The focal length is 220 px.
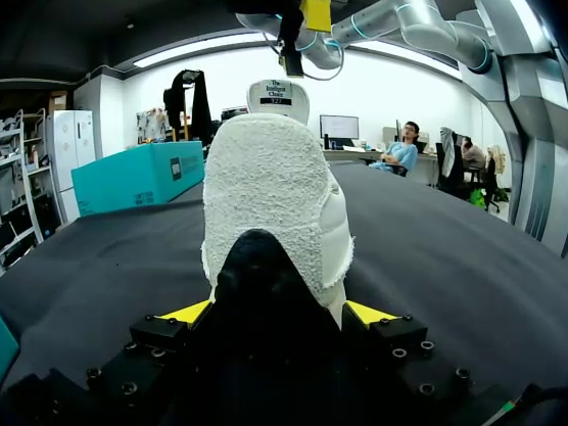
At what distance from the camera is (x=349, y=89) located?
2.889 metres

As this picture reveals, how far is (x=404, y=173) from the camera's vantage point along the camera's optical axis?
210.0 cm

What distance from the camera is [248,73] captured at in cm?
274.4

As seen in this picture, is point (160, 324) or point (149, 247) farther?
point (149, 247)

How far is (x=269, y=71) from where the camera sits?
9.039 feet

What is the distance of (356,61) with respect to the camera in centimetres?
274.0

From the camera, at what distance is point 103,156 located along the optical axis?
7.763 ft

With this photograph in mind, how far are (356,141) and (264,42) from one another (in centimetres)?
213.1

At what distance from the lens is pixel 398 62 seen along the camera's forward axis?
2712mm

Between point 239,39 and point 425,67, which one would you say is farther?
point 425,67

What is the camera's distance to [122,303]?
129 mm

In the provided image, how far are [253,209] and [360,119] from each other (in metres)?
3.525

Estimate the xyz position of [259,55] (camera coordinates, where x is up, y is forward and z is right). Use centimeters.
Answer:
(243.1, 266.6, -35.4)

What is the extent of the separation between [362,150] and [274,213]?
283.2 centimetres

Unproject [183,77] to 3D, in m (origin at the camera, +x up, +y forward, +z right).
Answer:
(1.531, 1.866, -1.104)

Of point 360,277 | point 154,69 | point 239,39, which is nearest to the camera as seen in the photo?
point 360,277

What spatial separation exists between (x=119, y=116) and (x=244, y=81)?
2226 mm

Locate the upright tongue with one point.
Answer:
[277, 100]
